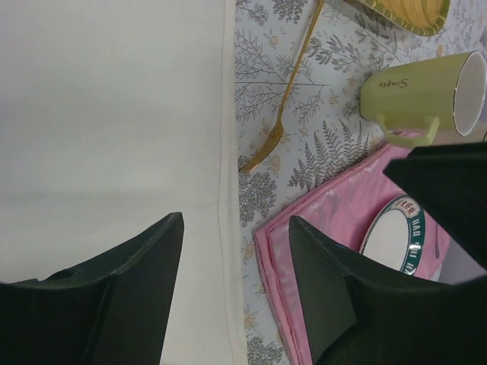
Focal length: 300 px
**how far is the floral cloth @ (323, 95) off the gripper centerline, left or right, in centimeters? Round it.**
10 centimeters to the right

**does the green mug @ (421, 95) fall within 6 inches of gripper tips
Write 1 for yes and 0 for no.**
0

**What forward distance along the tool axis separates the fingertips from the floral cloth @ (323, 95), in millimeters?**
215 millimeters

